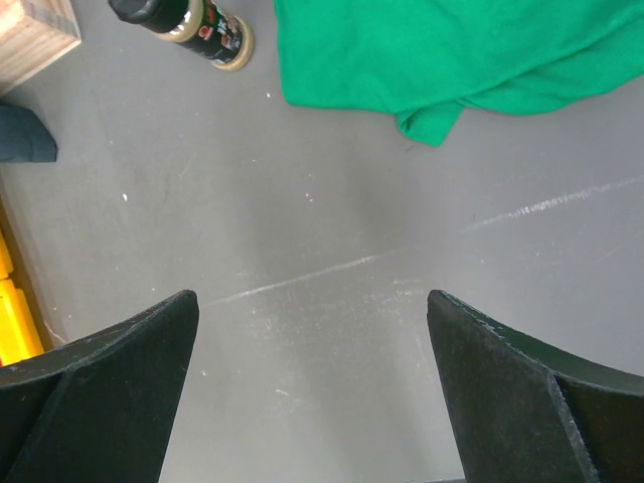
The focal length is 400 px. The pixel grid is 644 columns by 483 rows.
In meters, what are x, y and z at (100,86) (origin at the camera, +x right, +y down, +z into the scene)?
(-0.204, -0.146, 0.359)

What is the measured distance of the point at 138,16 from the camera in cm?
21.8

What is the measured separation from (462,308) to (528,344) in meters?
0.028

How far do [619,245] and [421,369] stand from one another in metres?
0.155

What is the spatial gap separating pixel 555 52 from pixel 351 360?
24.8 centimetres

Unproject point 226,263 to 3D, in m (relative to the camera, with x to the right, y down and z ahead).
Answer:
(-0.081, 0.016, 0.339)

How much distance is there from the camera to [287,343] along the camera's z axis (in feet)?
1.081

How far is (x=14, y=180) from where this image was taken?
0.409 metres

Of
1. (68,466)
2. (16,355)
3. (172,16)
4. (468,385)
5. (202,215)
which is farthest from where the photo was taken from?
(16,355)

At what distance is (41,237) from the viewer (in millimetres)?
407

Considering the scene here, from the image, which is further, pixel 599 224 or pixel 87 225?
pixel 87 225

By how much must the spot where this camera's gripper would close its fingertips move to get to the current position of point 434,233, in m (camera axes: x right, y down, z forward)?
(0.084, -0.028, 0.132)

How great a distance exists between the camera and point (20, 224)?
0.415 m

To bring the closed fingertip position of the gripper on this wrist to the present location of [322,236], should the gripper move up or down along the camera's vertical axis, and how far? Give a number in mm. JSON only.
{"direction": "up", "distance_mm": 26}

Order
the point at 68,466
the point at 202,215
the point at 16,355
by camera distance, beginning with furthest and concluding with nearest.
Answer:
1. the point at 16,355
2. the point at 202,215
3. the point at 68,466

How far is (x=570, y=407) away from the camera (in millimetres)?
62

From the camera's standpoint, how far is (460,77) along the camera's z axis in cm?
24.6

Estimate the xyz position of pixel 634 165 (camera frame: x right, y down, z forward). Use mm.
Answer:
(190, -48, 237)

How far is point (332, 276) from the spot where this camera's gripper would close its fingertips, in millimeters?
161

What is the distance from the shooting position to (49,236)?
40.3 centimetres

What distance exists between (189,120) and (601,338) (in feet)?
1.141

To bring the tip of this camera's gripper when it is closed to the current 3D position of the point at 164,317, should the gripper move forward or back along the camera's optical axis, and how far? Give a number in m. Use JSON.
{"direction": "back", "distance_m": 0.030}

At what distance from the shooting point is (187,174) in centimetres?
34.1

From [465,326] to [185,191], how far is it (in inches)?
11.49

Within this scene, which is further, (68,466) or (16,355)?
(16,355)

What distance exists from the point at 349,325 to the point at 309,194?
10.7 cm

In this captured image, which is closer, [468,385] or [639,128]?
[468,385]
